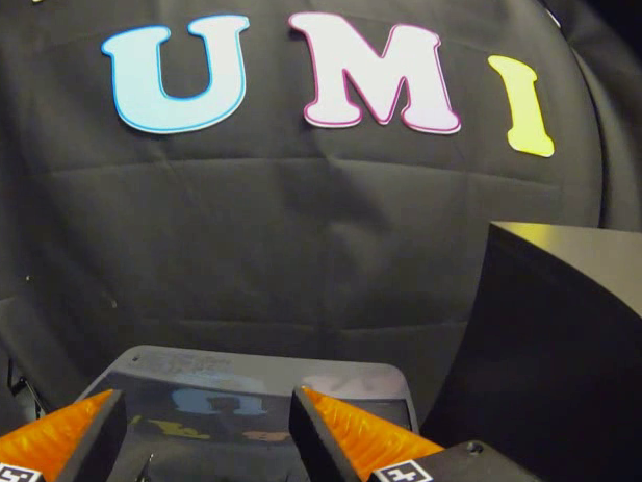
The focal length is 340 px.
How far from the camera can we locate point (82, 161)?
0.59m

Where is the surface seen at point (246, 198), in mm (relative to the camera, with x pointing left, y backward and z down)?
(144, -657, -97)

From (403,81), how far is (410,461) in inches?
29.79

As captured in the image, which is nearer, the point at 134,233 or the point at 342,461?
the point at 342,461

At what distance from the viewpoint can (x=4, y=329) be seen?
1.963ft

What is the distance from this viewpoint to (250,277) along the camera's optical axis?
69.0 cm

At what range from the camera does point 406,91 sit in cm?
66.1

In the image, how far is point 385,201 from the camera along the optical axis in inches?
27.45

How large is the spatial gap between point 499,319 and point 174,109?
0.67 meters

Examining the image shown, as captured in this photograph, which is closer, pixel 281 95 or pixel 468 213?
pixel 281 95

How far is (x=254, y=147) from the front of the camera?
640 millimetres

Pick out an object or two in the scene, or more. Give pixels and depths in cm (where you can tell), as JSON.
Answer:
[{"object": "washing machine", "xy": [222, 458]}, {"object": "black cloth wall", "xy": [211, 228], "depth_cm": 65.9}, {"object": "dark slanted box", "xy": [555, 345]}]

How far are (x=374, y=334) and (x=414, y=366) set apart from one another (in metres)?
0.17

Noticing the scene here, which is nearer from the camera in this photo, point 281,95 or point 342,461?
point 342,461

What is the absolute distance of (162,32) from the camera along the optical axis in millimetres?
558

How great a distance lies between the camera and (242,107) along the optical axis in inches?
24.47

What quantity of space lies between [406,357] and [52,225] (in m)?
0.92

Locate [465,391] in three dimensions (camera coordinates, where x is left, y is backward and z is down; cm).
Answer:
(-15.8, -28.8, 16.0)
